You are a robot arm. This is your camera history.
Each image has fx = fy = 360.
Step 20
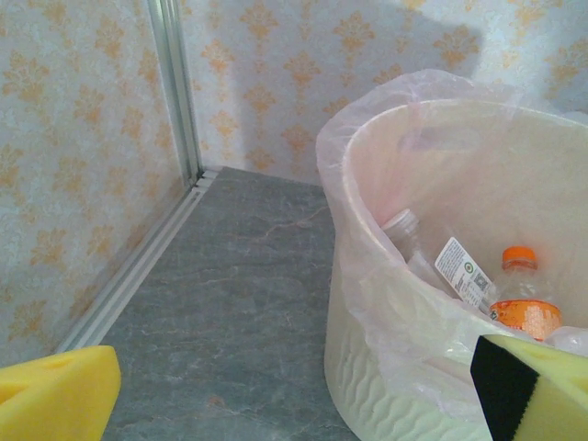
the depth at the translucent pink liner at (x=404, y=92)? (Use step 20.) 324 mm
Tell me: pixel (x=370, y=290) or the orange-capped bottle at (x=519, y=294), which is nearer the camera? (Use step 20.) pixel (x=370, y=290)
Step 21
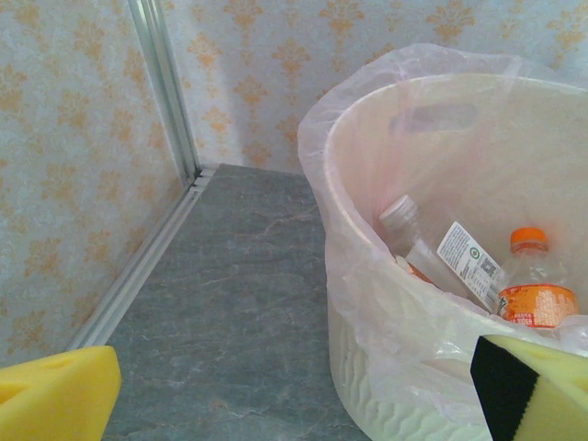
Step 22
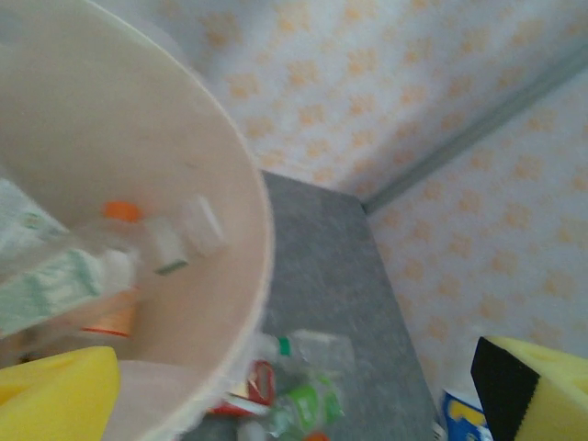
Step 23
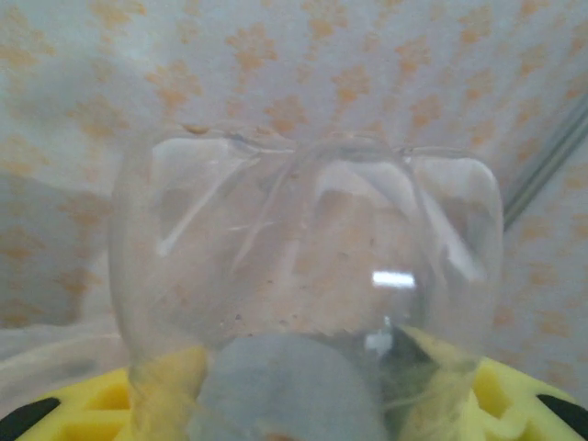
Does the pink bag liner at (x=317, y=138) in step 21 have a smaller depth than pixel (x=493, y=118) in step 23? yes
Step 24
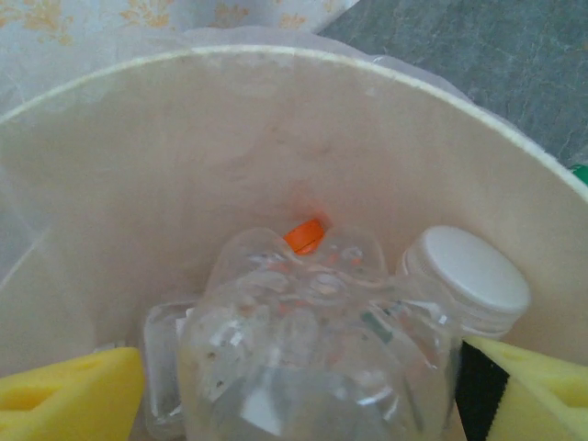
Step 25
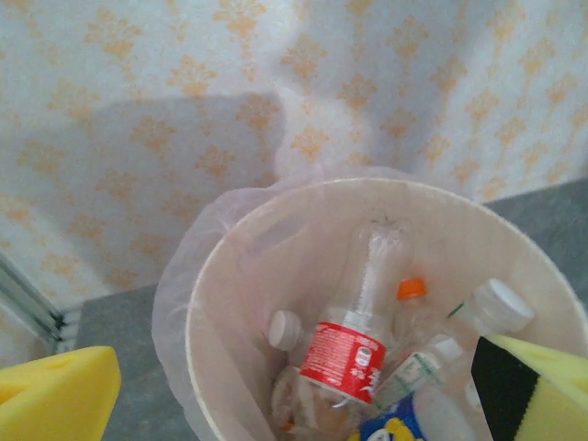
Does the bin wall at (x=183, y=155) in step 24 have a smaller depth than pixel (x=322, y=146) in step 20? yes
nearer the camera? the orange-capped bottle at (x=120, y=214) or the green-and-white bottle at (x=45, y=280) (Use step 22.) the green-and-white bottle
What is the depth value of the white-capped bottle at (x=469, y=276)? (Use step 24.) 107 mm
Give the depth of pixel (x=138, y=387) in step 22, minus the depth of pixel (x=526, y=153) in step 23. -550 mm
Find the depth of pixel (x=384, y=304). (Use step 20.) 202 mm
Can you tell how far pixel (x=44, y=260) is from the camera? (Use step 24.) 176 mm
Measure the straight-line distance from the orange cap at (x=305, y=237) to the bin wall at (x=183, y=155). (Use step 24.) 89 mm
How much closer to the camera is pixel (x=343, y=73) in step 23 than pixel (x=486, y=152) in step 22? 291 mm
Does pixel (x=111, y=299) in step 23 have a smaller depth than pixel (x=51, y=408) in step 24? no
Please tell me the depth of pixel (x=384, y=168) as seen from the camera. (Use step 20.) 354 mm
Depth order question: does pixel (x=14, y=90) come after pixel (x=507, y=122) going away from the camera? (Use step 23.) no
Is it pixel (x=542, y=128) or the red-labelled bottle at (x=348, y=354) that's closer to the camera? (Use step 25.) the red-labelled bottle at (x=348, y=354)
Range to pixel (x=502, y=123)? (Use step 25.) 604 mm
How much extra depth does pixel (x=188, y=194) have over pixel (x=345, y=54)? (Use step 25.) 83 mm
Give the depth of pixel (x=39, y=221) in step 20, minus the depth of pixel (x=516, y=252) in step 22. -252 mm
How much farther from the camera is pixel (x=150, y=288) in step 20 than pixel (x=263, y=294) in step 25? 161 mm
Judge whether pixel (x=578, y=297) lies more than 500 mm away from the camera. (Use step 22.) yes
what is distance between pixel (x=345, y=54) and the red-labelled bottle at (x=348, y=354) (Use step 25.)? 373 mm
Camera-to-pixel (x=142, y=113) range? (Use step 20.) 577 mm
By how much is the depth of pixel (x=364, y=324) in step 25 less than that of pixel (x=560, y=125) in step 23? 388 mm
